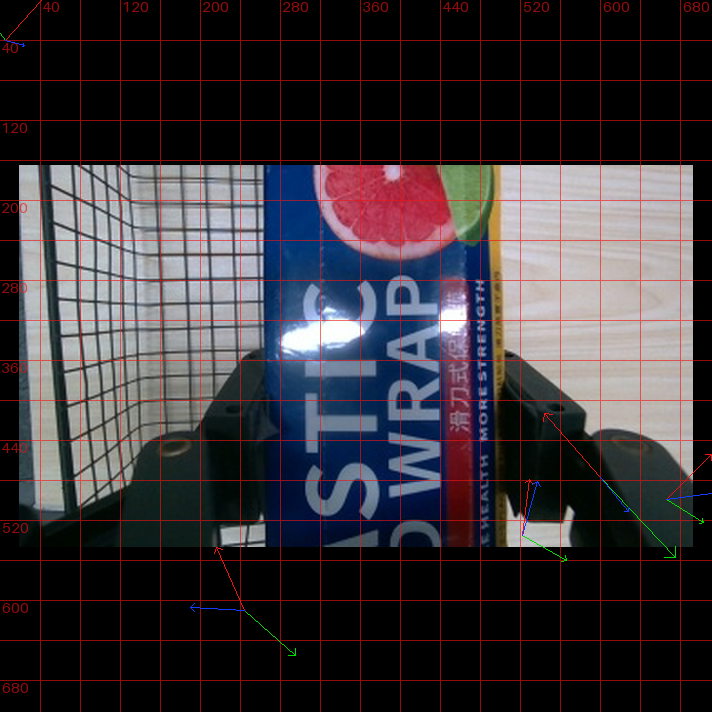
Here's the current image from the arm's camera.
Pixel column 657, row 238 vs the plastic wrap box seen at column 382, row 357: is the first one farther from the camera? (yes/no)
yes
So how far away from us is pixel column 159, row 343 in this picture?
approximately 7.9 inches
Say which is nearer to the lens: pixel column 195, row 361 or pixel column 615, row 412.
pixel column 195, row 361
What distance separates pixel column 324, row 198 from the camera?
approximately 2.7 inches
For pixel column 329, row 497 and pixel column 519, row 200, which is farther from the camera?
pixel column 519, row 200
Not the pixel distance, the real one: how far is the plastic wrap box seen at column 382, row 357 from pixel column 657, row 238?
approximately 10.5 inches
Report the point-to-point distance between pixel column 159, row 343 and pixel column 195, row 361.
approximately 0.8 inches
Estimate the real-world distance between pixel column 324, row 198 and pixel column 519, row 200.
approximately 7.9 inches
